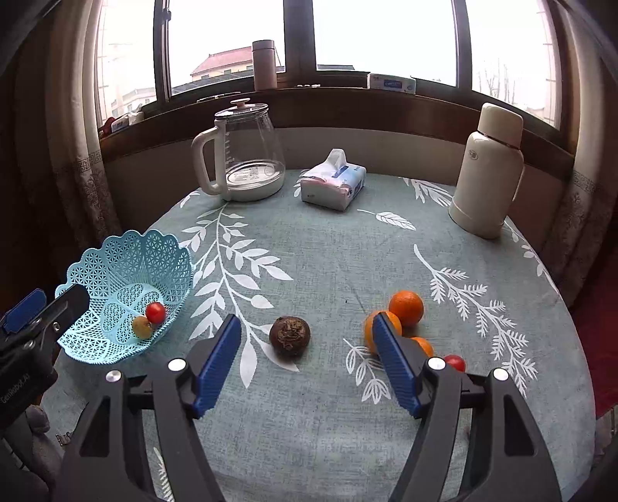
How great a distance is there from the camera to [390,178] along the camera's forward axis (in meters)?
0.523

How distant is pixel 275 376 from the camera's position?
0.200 meters

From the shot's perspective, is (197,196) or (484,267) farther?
(197,196)

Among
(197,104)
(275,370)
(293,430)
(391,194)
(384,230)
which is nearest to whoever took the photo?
(293,430)

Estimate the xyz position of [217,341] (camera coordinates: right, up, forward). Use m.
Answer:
(-0.038, -0.037, 0.091)

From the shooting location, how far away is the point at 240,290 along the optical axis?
28.4cm

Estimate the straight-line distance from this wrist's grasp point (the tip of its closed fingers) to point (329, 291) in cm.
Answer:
15.3

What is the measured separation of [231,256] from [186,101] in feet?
2.360

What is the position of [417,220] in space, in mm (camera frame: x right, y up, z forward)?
(197, 62, 389)

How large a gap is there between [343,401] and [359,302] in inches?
4.63

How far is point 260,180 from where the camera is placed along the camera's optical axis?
1.513 ft

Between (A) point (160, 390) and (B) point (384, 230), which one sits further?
(B) point (384, 230)

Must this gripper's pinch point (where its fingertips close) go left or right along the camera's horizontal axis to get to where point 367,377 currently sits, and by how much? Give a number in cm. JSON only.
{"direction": "right", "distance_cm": 5.5}

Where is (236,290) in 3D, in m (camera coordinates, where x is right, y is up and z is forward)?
(-0.087, -0.044, 0.284)

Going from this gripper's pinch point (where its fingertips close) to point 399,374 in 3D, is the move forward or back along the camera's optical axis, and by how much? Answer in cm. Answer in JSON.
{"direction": "back", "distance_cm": 4.9}

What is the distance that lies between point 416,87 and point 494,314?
685 mm

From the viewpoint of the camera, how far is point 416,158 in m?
0.568

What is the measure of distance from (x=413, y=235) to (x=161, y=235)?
38.1 centimetres

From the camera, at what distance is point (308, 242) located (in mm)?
348

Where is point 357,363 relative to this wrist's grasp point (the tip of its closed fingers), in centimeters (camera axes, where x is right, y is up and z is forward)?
(4.8, -6.8, 7.9)

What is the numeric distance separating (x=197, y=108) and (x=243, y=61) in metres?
0.245

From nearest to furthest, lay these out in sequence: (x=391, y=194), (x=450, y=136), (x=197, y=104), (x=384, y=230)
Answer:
(x=384, y=230), (x=391, y=194), (x=450, y=136), (x=197, y=104)

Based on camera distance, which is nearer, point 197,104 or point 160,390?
point 160,390

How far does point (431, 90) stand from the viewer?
53.6 centimetres

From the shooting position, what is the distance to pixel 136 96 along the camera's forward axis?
627 mm

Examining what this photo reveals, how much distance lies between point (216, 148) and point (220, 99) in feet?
0.953

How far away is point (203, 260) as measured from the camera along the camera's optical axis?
32.5 cm
